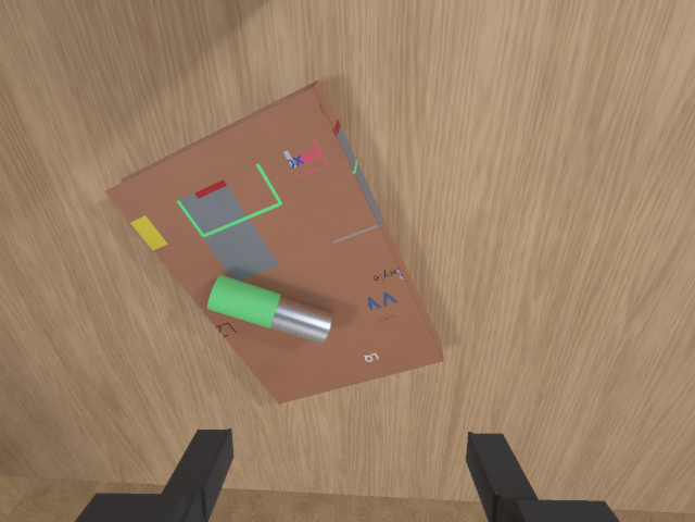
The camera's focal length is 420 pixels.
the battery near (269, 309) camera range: 23.6 cm.
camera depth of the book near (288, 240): 23.2 cm.
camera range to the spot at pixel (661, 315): 26.3 cm.
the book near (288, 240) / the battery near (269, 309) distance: 4.0 cm.
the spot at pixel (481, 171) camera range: 22.0 cm.
